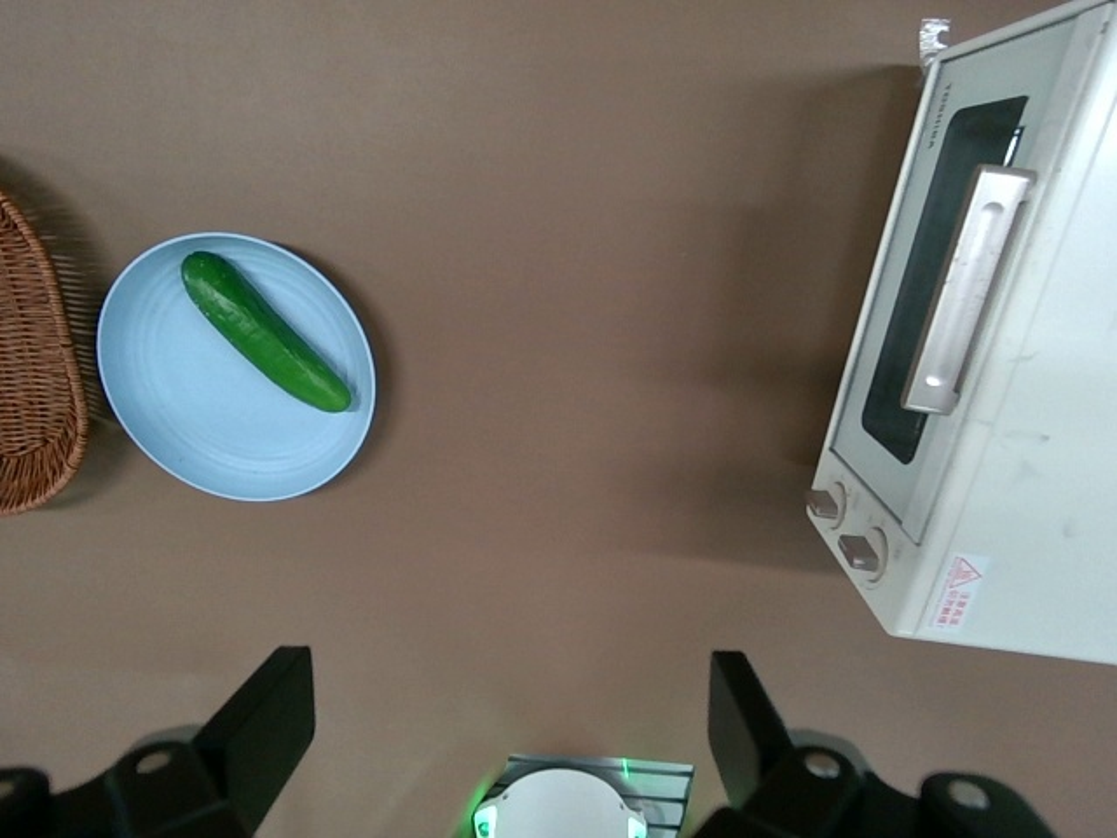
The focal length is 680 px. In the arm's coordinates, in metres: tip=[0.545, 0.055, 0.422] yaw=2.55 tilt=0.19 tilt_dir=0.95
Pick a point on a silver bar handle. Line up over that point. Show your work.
Silver bar handle: at (999, 191)
Spot straight below the gripper: (558, 324)
Error right in the image ≈ 0.232 m
Error up in the image ≈ 0.098 m
Image right, in the arm's axes = (cos(yaw), sin(yaw)) = (cos(2.55), sin(2.55)) = (-0.830, 0.558)
Image up, in the arm's axes = (-sin(yaw), cos(yaw)) = (-0.558, -0.830)
Move = error right * image right + error up * image up = 0.232 * (-0.830, 0.558) + 0.098 * (-0.558, -0.830) = (-0.247, 0.048) m
New position = tip + move = (0.545, 0.055) + (-0.247, 0.048) = (0.298, 0.103) m
Distance to move = sqrt((-0.247)^2 + 0.048^2) = 0.252 m
Lined up to begin with (within 0.02 m)? 0.252 >= 0.02, so no
